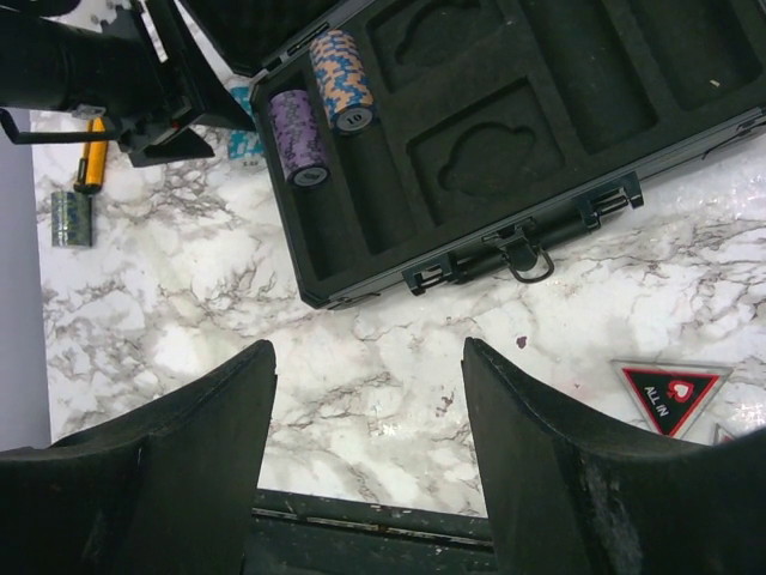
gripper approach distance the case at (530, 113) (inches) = 8.0
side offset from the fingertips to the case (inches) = right: 4.0
